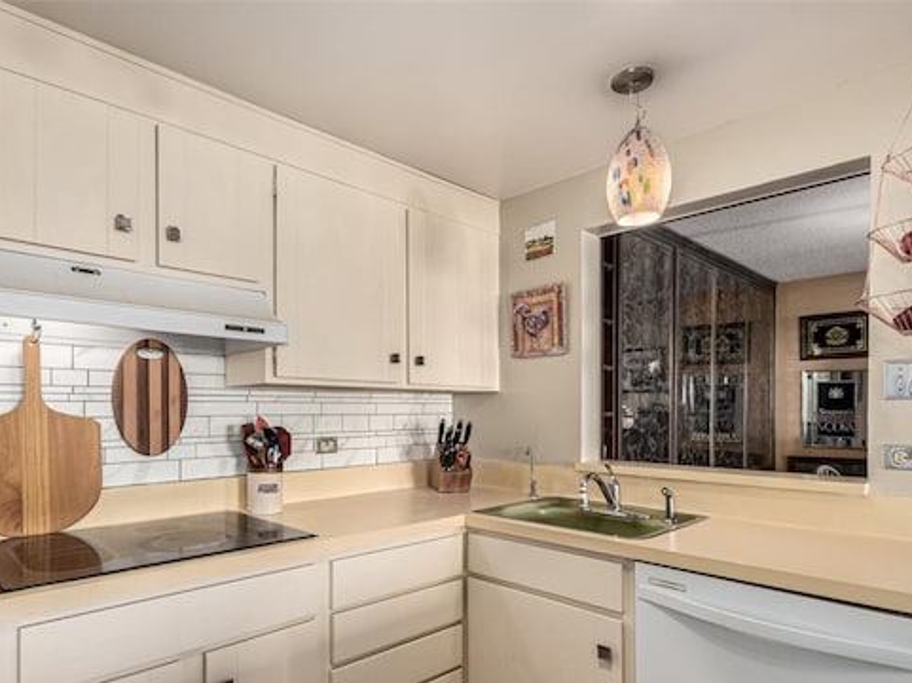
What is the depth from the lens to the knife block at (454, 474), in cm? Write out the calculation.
Opposite edges: (460, 447), (460, 493)
True size across the view ≈ 21.0 cm
Size in pixels = 493 − 447 = 46 px
Focal length ≈ 570 px
Depth = focal length × true size / size in pixels = 570 × 21.0 / 46 = 260.2 cm
